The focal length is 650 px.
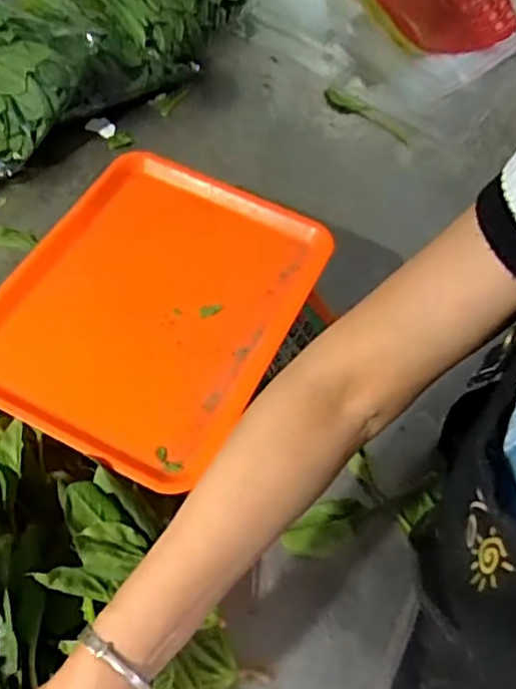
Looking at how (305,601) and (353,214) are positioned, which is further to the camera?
(353,214)

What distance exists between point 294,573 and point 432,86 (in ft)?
2.412

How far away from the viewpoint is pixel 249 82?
0.944 metres

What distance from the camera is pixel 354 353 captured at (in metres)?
0.373

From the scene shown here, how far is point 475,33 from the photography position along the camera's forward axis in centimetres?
101.9

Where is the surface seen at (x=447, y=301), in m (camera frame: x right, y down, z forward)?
(0.097, -0.022, 0.336)

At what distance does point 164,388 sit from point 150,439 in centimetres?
4.7

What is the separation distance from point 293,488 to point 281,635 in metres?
0.229

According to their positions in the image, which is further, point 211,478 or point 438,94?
point 438,94

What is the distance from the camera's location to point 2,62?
0.754 m

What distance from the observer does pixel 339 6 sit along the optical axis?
1071 millimetres

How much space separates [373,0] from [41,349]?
0.823 metres

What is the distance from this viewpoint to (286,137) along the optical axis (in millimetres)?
885

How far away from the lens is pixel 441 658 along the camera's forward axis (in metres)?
0.551

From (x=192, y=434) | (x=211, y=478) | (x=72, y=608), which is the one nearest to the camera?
(x=211, y=478)

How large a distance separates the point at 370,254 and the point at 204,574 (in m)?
0.487

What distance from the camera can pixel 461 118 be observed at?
36.22 inches

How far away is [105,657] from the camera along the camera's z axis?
0.341m

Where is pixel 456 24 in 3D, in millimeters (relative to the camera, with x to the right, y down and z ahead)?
(310, -500, 1021)

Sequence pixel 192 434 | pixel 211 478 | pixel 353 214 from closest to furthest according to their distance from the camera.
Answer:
pixel 211 478 → pixel 192 434 → pixel 353 214

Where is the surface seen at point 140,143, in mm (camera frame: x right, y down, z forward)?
(-156, -266, 850)

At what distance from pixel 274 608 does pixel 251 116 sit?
0.652m
